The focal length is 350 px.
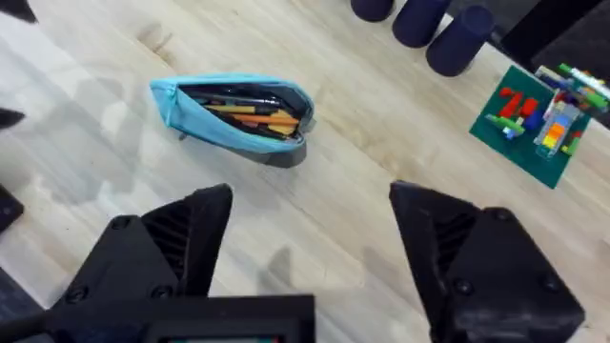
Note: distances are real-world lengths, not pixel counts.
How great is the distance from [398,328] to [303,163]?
0.891 ft

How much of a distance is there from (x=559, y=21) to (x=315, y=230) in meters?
1.36

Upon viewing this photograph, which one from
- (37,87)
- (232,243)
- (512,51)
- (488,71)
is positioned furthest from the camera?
(512,51)

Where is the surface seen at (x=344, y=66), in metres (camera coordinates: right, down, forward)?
(0.059, -0.170, 0.588)

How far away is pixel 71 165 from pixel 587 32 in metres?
1.96

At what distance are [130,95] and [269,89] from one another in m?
0.23

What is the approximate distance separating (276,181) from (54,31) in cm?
43.5

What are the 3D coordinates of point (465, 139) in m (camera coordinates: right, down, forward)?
(0.255, -0.044, 0.570)

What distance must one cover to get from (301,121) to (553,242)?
429 mm

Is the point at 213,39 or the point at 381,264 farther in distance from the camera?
the point at 213,39

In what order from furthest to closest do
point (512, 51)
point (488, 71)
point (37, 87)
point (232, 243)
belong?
1. point (512, 51)
2. point (488, 71)
3. point (37, 87)
4. point (232, 243)

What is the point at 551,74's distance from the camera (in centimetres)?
51.2

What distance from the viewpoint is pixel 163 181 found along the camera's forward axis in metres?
0.51

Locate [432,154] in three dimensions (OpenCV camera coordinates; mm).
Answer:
(197, -19, 558)

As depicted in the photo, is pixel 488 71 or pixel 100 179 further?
pixel 488 71

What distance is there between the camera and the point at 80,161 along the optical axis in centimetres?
51.0

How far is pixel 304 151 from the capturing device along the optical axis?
21.33 inches

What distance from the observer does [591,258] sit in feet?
1.75

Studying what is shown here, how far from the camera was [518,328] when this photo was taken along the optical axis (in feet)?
0.33

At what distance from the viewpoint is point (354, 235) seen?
0.51 m

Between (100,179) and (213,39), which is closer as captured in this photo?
(100,179)

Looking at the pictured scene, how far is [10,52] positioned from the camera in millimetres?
545

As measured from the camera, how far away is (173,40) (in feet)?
1.88
